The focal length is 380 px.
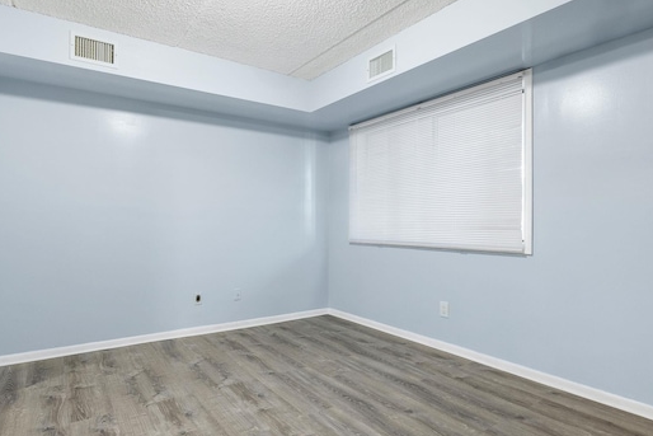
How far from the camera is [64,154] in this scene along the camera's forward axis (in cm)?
324

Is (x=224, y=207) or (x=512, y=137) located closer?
(x=512, y=137)

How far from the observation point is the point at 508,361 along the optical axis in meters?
3.11

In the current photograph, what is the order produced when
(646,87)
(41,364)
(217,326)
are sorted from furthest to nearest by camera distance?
(217,326) > (41,364) > (646,87)

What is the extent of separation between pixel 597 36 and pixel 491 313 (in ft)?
6.87

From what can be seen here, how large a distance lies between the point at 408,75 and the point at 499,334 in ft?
7.34

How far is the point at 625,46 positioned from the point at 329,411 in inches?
118

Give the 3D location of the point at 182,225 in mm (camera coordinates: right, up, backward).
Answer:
(-1516, -81, -3851)

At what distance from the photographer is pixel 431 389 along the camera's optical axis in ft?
8.91

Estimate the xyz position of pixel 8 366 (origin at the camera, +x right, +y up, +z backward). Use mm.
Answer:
(-2620, -1223, -2890)

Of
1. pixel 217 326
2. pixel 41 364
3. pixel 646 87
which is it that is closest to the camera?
pixel 646 87

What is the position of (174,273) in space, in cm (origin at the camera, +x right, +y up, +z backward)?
(-158, -58, -378)

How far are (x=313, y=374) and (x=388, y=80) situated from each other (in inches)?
97.8

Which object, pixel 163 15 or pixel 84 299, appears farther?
pixel 84 299

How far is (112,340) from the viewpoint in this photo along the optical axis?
3424 mm

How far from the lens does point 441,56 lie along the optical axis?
2.82m

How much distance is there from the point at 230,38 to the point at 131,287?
8.08 feet

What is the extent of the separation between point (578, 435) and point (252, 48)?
11.7ft

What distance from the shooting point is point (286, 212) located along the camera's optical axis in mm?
4646

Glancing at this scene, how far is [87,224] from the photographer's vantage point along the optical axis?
3324mm

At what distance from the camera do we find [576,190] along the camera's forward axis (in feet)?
9.12

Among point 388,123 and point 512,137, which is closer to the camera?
point 512,137

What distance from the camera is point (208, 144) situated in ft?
13.3
